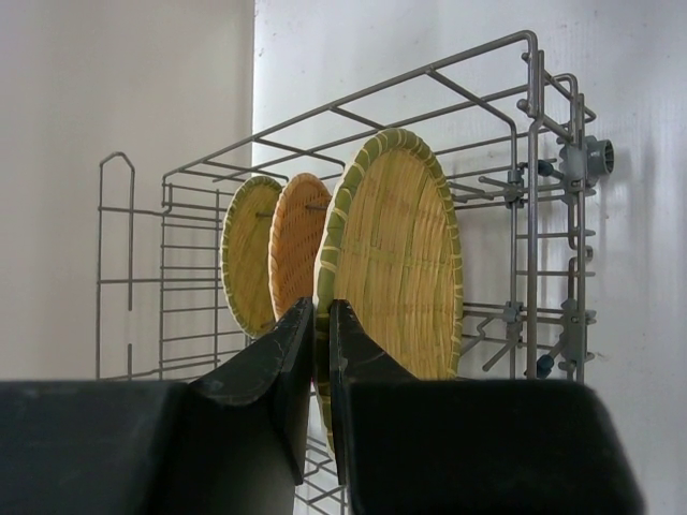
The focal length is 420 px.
Input: Find the distance between the surface at (545, 191) and the camera.
Output: About 36.1 centimeters.
Input: distance from camera to the surface at (473, 280)?
Output: 40.6 centimeters or so.
Input: Find the depth of the surface at (592, 236).
Output: I'd say 33.1 centimeters.
